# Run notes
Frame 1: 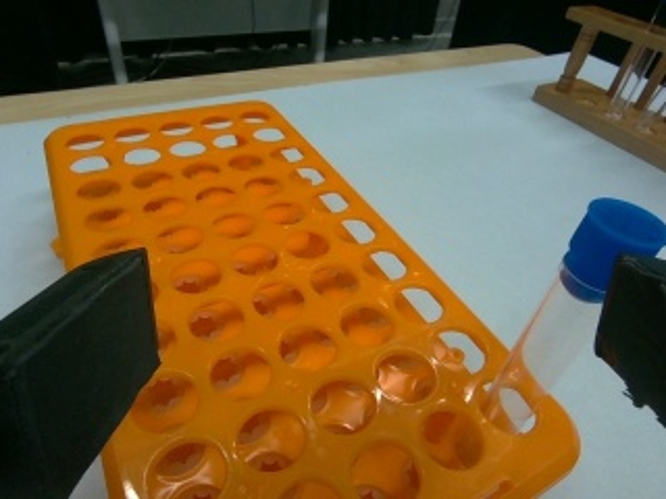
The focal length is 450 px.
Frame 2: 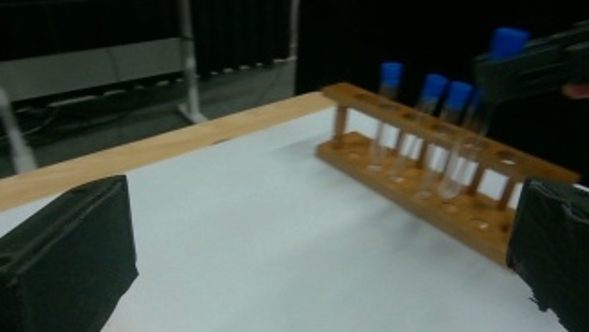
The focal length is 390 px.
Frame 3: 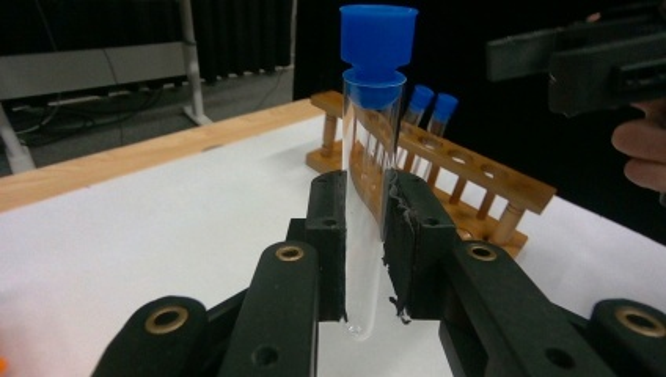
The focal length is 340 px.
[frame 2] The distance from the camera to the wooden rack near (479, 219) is 36.0 centimetres.
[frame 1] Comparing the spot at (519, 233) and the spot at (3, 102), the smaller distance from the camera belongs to the spot at (519, 233).
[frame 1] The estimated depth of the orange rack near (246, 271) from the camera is 17.2 centimetres.
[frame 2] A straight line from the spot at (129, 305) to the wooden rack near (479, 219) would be 30.4 centimetres long.
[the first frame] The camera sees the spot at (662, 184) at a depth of 34.7 centimetres.
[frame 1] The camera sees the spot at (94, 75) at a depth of 181.9 centimetres.
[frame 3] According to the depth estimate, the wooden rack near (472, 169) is 27.4 centimetres from the camera.
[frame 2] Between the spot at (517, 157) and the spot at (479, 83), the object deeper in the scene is the spot at (517, 157).
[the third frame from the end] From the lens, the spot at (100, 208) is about 18.7 centimetres away.
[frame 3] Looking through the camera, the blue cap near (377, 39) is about 5.9 centimetres away.
